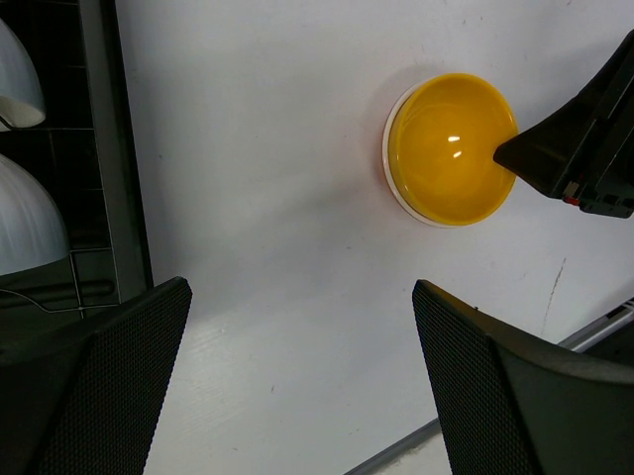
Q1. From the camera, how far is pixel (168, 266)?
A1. 299 mm

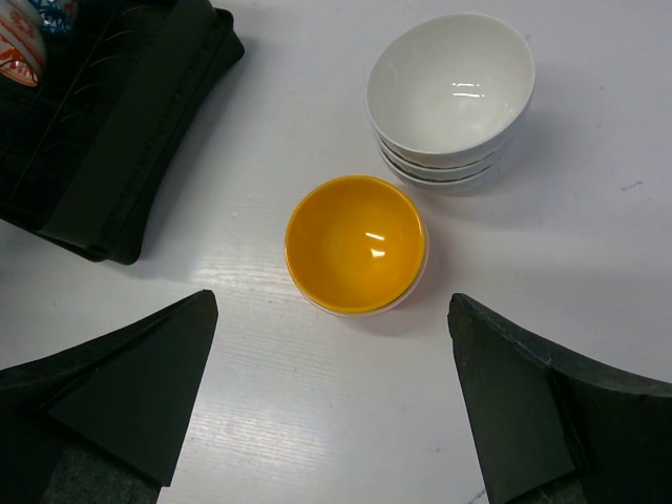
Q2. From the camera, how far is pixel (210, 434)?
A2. 377 mm

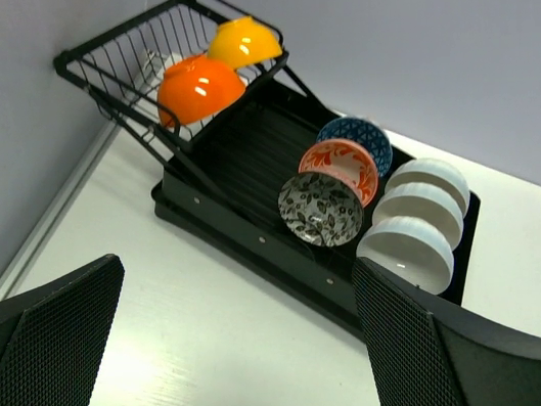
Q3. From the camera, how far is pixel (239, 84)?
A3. 496 mm

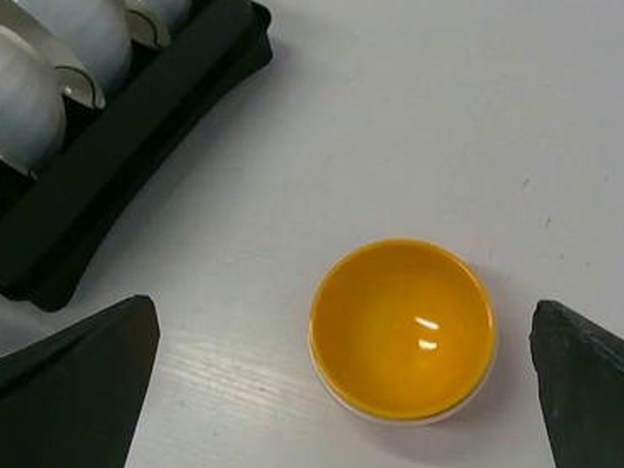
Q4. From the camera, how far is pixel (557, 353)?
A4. 126 mm

